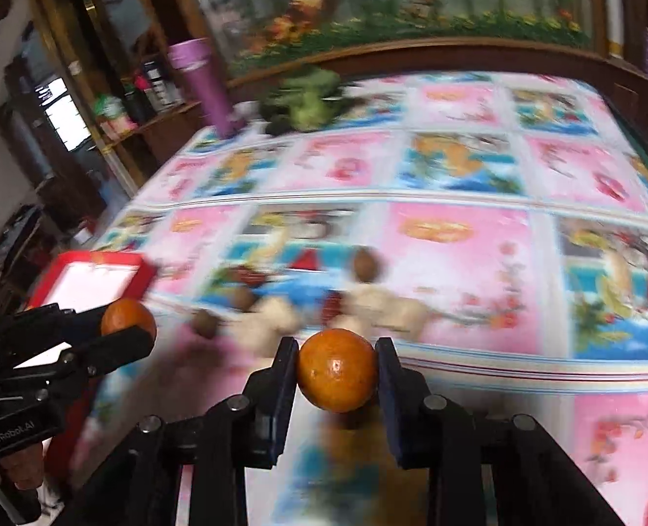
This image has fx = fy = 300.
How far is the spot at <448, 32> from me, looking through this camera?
82.6 centimeters

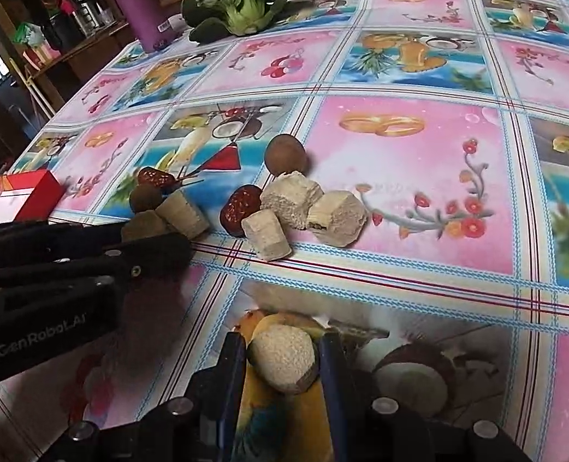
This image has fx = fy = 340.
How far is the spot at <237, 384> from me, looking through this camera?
8.9 centimeters

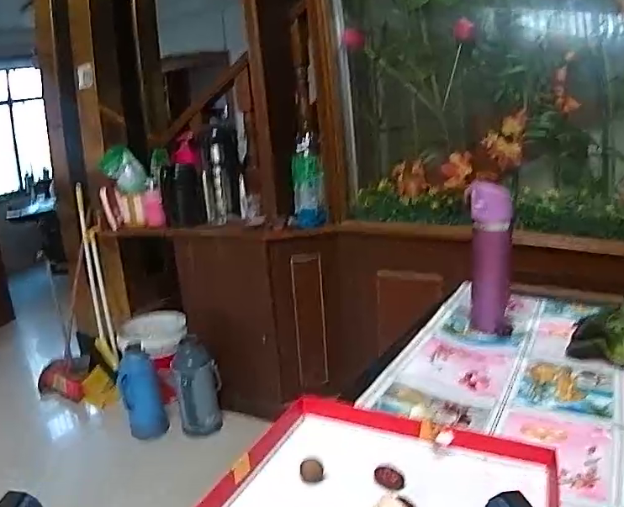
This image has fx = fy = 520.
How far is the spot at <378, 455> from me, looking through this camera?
43.6 centimeters

